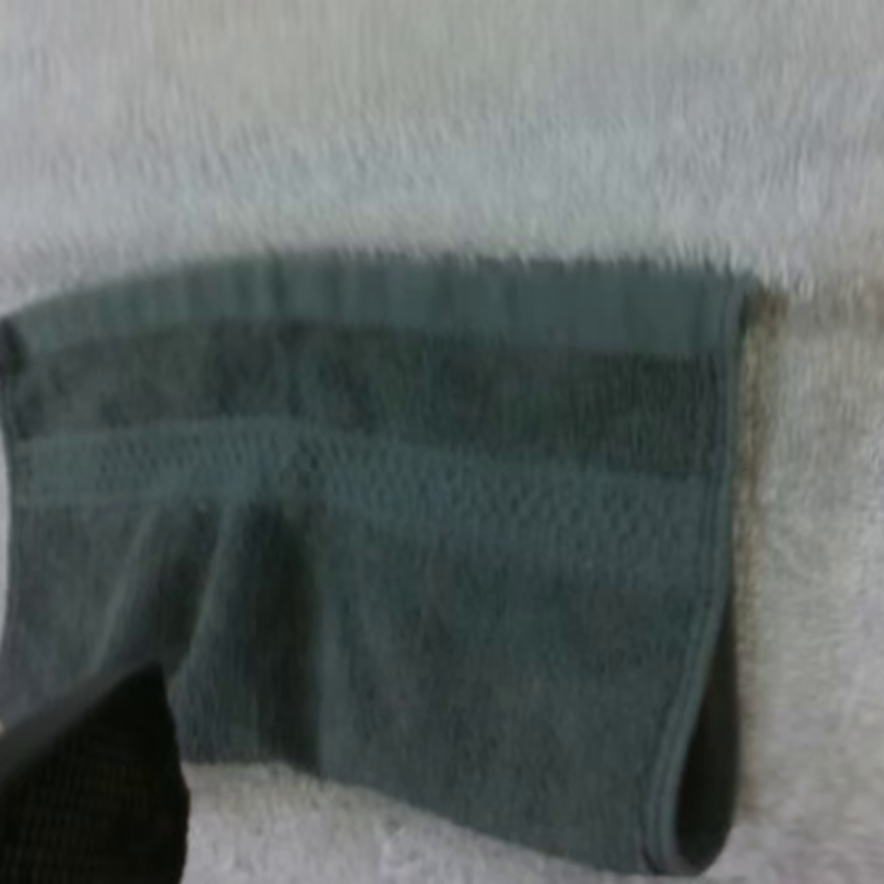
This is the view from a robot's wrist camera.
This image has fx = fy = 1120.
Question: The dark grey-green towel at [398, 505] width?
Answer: approximately 150 mm

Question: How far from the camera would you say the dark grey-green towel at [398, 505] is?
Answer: approximately 310 mm

